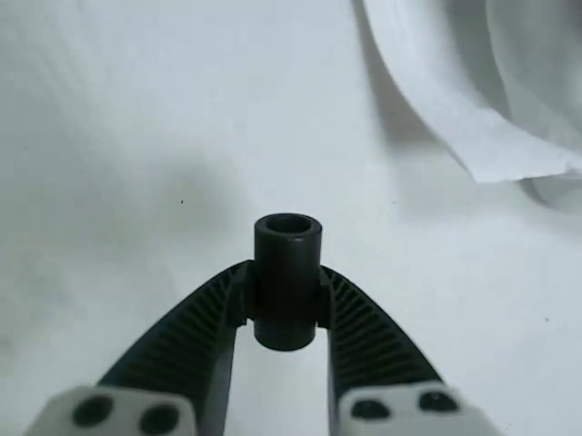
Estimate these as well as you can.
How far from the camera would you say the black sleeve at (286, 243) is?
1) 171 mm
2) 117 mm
2

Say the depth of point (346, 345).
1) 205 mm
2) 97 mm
2

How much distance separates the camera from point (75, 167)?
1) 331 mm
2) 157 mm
2

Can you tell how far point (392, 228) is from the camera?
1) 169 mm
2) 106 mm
1

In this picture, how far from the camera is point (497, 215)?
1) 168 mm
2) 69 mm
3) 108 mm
1

